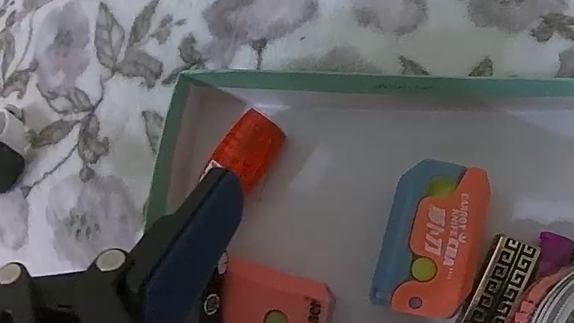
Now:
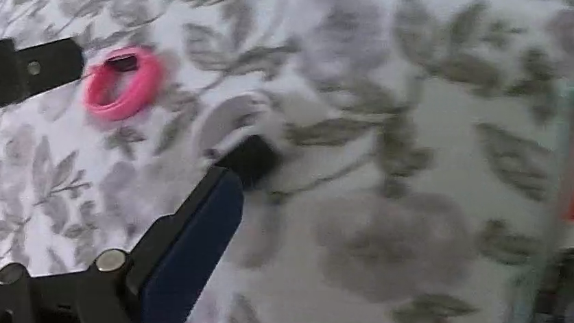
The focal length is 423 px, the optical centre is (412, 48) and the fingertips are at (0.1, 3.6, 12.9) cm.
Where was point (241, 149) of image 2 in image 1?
out of view
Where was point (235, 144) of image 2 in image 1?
out of view
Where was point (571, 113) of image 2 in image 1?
[182, 94]
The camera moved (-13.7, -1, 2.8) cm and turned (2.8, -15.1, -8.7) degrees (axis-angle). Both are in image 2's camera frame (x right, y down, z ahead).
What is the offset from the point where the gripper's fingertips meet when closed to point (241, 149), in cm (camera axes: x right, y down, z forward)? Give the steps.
Match in image 1: out of view, so can't triangulate
Estimated depth ~ 18.7 cm
Right of the camera ~ -8.2 cm
Down from the camera ~ 4.9 cm
Offset = (right, down, depth) - fingertips = (-8.2, 4.9, 18.7) - (0.1, 3.6, 12.9) = (-8.3, 1.3, 5.8) cm
Between the fingers? no
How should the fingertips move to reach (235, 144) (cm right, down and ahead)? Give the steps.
Match in image 1: out of view, so can't triangulate
Estimated depth ~ 18.6 cm
Right of the camera ~ -8.4 cm
Down from the camera ~ 4.6 cm
Offset = (right, down, depth) - fingertips = (-8.4, 4.6, 18.6) - (0.1, 3.6, 12.9) = (-8.5, 1.0, 5.7) cm
Between the fingers? no
